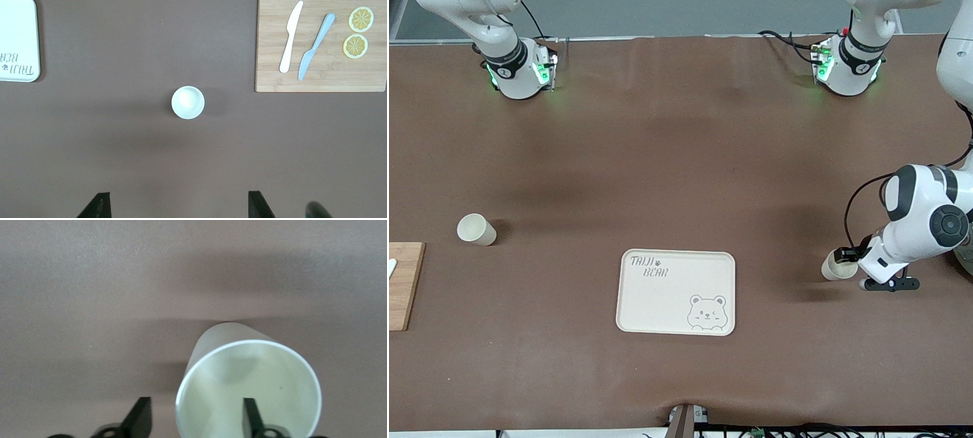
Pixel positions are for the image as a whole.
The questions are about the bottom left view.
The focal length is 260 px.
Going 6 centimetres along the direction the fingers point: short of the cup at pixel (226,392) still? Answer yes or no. No
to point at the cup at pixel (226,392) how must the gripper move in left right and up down Right by 2.2 centimetres and up by 0.2 centimetres
